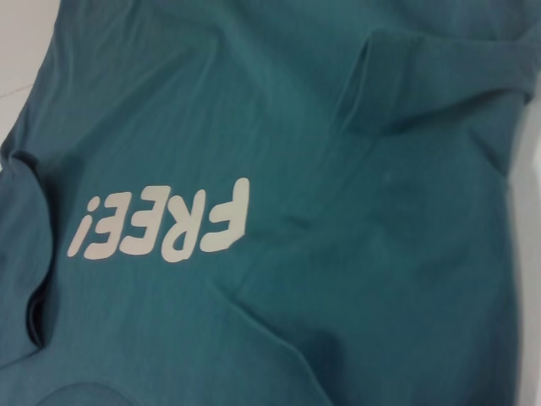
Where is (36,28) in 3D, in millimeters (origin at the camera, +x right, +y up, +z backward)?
(-307, 228, -665)

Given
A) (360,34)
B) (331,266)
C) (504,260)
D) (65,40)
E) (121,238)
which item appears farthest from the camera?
(65,40)

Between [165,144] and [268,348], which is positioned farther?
[165,144]

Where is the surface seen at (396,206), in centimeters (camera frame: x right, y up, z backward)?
(6.1, -0.1, -25.6)

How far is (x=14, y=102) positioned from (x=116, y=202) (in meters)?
0.296

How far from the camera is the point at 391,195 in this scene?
10.26 inches

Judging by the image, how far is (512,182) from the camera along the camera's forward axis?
0.236 meters

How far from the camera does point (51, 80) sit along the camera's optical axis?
0.566 metres

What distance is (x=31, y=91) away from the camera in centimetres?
58.6

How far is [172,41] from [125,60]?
0.063 m

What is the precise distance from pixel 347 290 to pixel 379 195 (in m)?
0.052

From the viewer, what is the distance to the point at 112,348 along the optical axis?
1.107ft

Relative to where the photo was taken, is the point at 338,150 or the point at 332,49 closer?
the point at 338,150

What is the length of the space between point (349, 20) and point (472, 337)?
21.2cm

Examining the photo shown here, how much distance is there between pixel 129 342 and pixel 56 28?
1.478 ft

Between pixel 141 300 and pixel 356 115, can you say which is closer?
pixel 356 115

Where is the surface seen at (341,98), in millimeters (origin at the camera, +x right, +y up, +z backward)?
(40, 64, -307)

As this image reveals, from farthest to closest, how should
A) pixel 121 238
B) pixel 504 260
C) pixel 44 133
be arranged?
pixel 44 133, pixel 121 238, pixel 504 260

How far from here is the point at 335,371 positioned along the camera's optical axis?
0.792ft

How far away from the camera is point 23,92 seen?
60.2 cm

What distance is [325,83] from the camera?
32.1 cm

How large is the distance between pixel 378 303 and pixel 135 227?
0.202 meters

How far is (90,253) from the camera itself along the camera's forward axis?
0.392 m
